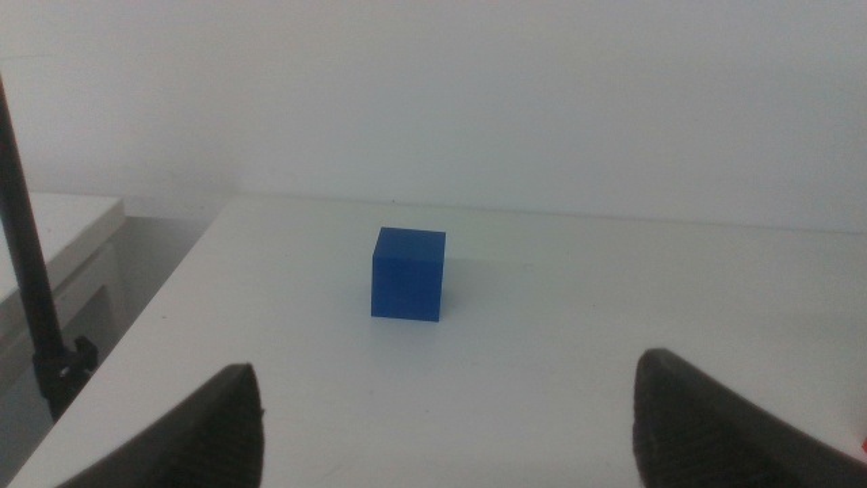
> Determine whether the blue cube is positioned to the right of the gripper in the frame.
Nope
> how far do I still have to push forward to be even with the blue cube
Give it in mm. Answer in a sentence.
The axial distance from the jaws to the blue cube is 304 millimeters.
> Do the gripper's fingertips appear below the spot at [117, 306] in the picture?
Yep.
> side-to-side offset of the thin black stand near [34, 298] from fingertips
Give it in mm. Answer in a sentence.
Measured sideways from the fingers, the position of the thin black stand is 286 millimeters to the left.
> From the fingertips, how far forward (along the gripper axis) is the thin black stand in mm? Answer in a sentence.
Counting only the direction the gripper points, the thin black stand is ahead of the jaw tips by 294 millimeters.
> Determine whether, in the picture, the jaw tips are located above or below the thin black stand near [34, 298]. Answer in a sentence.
In the picture, the jaw tips are below the thin black stand near [34, 298].
